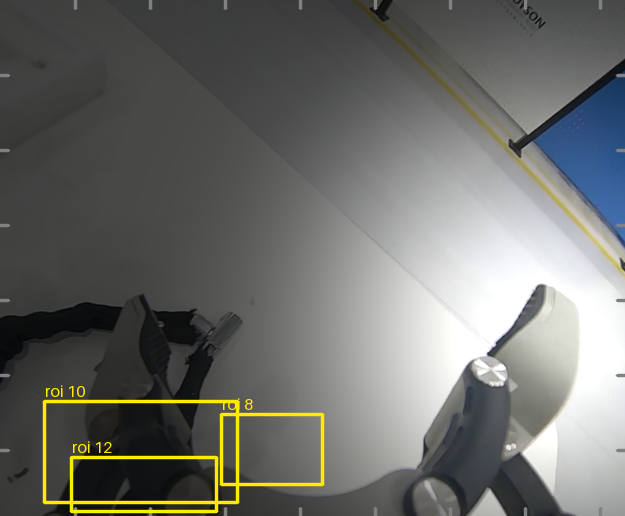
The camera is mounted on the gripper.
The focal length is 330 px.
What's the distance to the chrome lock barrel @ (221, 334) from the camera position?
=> It's about 28.4cm away.
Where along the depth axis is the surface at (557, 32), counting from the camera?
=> Roughly 186.5cm from the viewpoint.
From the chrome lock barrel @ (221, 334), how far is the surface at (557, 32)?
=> My estimate is 266.9cm.
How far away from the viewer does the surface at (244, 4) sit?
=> The camera is 162.2cm from the surface at (244, 4).
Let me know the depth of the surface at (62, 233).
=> About 27.8cm from the camera.
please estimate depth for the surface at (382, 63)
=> The camera is 197.4cm from the surface at (382, 63).
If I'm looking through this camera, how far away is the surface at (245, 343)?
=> The camera is 30.4cm from the surface at (245, 343).
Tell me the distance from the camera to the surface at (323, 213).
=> 42.0cm from the camera.
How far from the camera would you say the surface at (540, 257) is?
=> It's 187.2cm away.
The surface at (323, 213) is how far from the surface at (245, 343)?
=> 19.5cm
